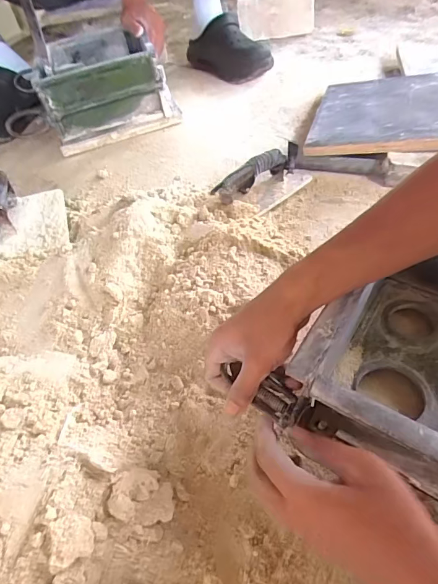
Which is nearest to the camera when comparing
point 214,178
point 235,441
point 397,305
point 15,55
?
point 235,441

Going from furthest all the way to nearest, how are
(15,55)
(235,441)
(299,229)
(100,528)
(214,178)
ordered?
(15,55), (214,178), (299,229), (235,441), (100,528)

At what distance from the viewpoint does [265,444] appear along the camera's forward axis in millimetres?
285

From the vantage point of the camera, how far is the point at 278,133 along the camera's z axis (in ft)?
2.40

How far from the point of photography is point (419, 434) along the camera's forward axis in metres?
0.27

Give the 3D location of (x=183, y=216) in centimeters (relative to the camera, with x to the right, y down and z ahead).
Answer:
(-5.0, -10.5, 54.1)

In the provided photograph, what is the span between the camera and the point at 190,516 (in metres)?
0.34

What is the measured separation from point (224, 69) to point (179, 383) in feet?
2.41

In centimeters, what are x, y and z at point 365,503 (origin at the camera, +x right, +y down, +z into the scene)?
(9.1, 13.1, 24.1)

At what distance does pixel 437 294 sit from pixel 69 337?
1.387ft

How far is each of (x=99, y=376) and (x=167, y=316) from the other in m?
0.10

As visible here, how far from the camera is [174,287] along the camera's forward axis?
46.3 centimetres

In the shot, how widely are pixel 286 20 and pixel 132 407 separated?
1.02m

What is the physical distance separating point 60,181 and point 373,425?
2.122 feet

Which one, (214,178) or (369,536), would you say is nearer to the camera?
(369,536)

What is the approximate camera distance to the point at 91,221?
588mm

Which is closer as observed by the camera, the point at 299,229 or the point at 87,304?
the point at 87,304

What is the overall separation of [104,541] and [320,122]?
677 mm

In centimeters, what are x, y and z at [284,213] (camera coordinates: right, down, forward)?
(9.9, -11.9, 58.8)

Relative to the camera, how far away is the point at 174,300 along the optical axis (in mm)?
452

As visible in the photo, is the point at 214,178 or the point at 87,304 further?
the point at 214,178

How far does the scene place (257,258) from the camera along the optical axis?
501 millimetres

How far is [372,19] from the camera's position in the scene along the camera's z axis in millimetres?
1086
